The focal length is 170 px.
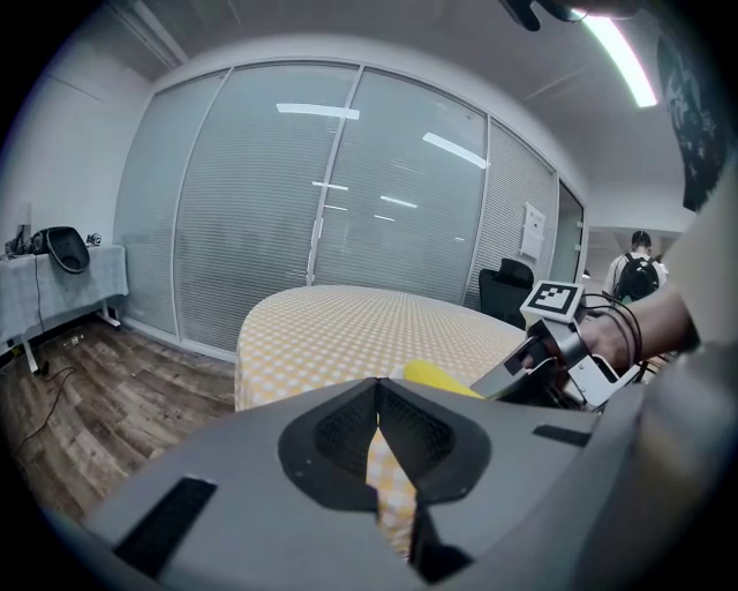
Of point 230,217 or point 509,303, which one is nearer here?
point 230,217

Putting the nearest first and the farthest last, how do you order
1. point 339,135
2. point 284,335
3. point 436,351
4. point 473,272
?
point 284,335
point 436,351
point 339,135
point 473,272

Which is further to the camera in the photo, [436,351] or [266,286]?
[266,286]

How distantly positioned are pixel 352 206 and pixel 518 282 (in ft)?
4.086

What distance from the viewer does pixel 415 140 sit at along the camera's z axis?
3.028 feet

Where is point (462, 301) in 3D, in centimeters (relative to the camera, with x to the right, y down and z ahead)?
(69.0, 5.0, 123.1)

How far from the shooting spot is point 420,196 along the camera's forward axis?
1.023 metres

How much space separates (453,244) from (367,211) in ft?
2.077

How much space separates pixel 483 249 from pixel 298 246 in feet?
4.274

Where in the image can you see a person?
(634,270)

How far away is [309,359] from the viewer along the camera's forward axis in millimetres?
232

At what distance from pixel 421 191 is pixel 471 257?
1.950 feet

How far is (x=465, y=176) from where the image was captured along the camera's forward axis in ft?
3.359

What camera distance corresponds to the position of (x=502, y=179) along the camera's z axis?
1057mm

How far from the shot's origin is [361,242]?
104.1 centimetres

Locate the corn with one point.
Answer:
(438, 378)

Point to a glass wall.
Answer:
[322, 196]

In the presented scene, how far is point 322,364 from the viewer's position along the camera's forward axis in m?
0.227

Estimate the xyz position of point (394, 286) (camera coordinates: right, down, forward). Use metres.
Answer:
(0.152, -0.056, 1.138)

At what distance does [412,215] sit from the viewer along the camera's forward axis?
1045 millimetres
